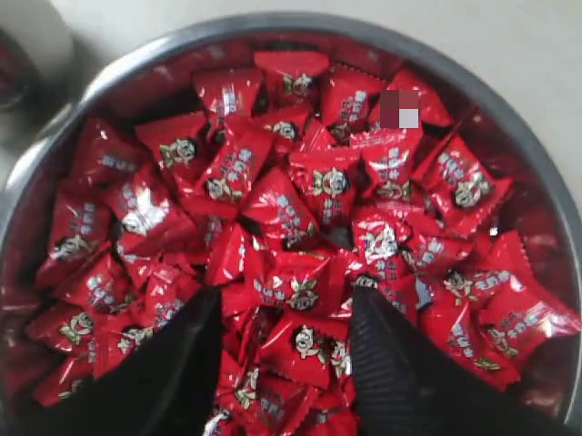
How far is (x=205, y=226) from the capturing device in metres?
0.189

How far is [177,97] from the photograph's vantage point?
0.195m

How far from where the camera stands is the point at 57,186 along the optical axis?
7.10 inches

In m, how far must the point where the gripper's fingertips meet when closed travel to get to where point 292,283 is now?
0.047

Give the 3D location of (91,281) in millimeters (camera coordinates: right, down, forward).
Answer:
(-81, 33, 184)

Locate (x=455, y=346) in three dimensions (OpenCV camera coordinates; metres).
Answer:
(0.068, 0.061, 0.186)

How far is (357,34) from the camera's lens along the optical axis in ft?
0.574

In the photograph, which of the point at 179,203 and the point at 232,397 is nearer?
the point at 232,397

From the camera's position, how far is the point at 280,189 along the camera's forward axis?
0.181 m

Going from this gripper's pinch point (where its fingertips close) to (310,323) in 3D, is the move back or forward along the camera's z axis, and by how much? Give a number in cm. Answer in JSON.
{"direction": "forward", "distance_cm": 5.9}

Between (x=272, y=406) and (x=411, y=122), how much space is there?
12.3 cm

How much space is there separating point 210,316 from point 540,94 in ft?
0.627

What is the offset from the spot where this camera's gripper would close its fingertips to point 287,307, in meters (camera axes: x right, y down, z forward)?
(0.000, 0.009, 0.050)

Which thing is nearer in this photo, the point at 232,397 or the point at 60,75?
the point at 232,397

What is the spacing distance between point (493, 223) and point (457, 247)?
0.029 metres

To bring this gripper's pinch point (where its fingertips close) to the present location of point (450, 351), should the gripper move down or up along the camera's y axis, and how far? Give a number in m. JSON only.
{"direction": "down", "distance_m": 0.031}

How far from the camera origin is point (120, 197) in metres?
0.186

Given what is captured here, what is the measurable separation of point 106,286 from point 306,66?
0.397 feet

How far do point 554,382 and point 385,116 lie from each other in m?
0.121

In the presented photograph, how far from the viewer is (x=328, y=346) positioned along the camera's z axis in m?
0.182

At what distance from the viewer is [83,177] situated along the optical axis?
0.600 ft

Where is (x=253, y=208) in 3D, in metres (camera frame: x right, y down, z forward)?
(-0.015, 0.004, 0.180)

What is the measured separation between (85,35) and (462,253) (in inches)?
7.59

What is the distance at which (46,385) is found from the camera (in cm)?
17.7

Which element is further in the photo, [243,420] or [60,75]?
[60,75]
